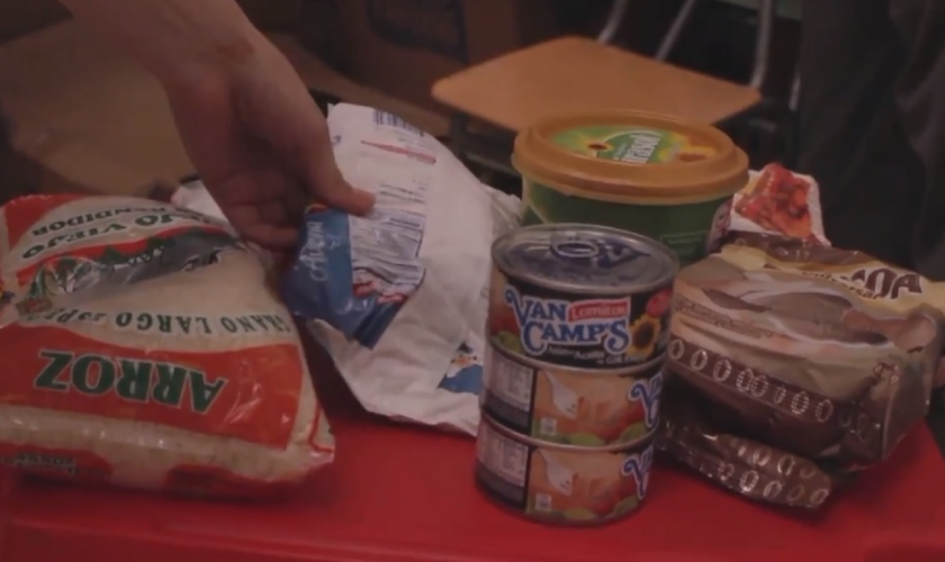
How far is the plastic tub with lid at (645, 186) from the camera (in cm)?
111.8
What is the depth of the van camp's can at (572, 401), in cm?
102.0
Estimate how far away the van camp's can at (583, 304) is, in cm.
101.1
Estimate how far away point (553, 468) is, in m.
1.04
